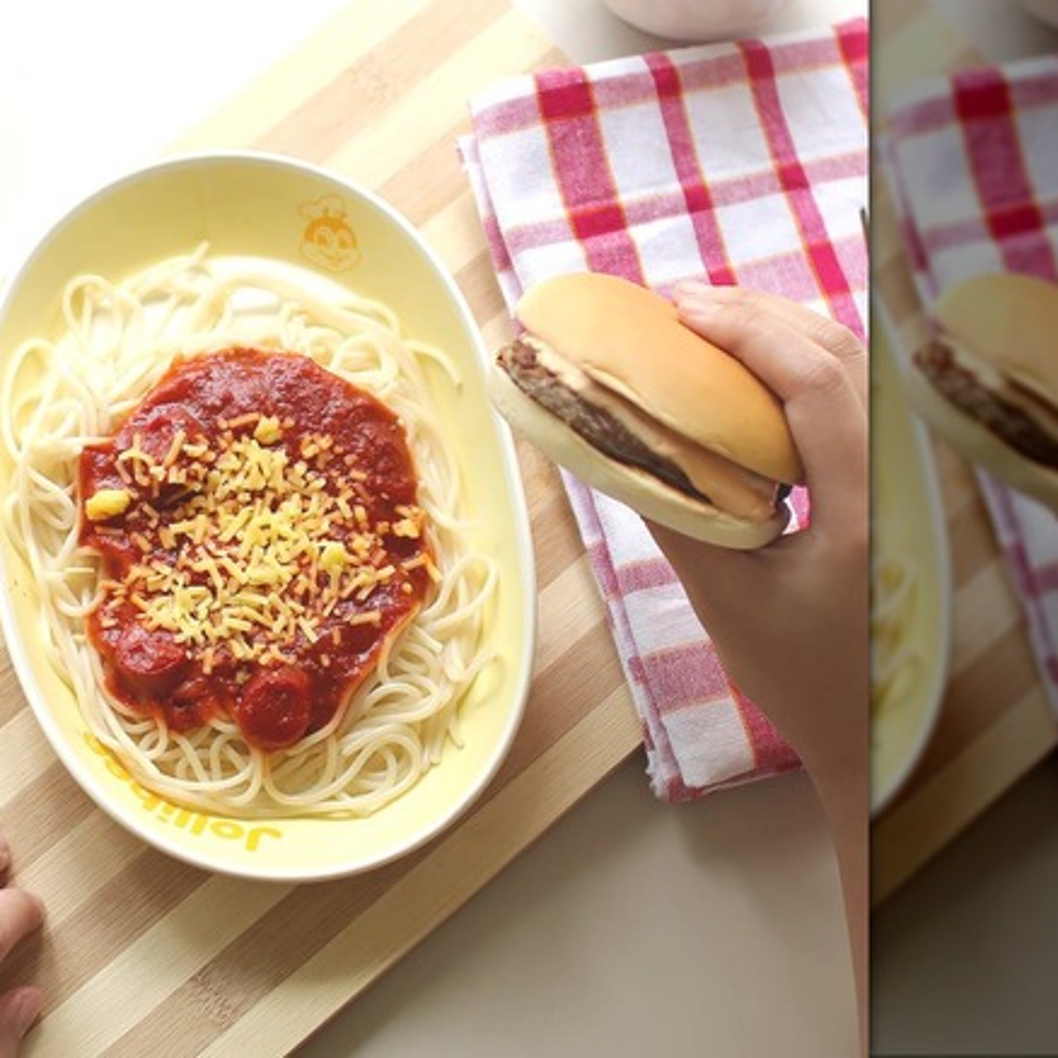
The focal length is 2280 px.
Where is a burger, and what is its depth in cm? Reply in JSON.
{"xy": [646, 409], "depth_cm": 67.1}
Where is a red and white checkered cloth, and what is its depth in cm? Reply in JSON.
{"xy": [665, 223], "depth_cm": 78.5}
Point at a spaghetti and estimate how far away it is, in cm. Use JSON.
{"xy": [262, 445], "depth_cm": 77.3}
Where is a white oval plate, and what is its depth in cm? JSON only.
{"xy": [474, 436], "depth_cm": 78.8}
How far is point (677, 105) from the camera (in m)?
0.791
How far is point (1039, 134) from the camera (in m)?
0.372
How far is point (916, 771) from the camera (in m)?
0.378
